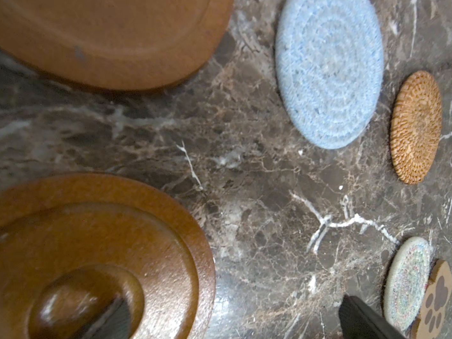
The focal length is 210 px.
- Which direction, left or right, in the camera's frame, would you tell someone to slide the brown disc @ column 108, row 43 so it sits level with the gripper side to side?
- Right
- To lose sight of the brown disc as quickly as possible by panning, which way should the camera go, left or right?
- Right
